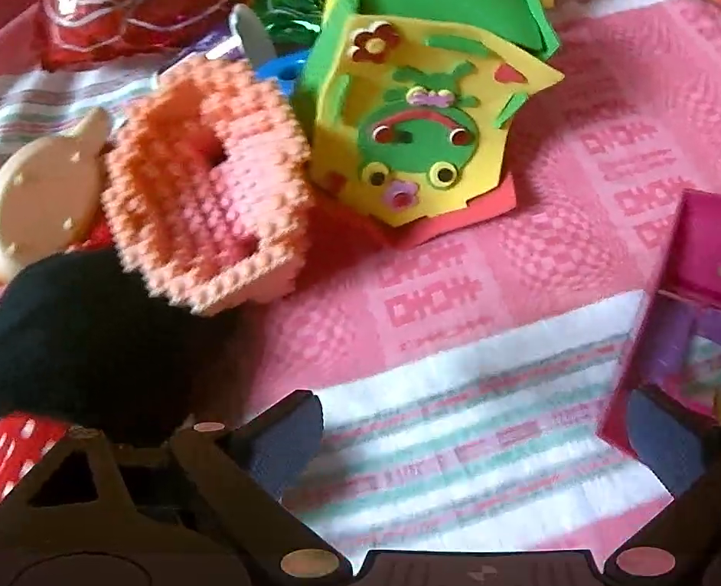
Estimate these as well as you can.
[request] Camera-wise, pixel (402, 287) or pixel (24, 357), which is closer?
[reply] pixel (24, 357)
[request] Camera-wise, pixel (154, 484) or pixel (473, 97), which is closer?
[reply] pixel (154, 484)
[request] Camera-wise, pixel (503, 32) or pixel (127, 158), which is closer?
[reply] pixel (503, 32)
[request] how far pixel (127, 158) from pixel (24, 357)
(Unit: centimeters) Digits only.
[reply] 8.8
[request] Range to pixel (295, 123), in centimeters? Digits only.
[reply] 19.7
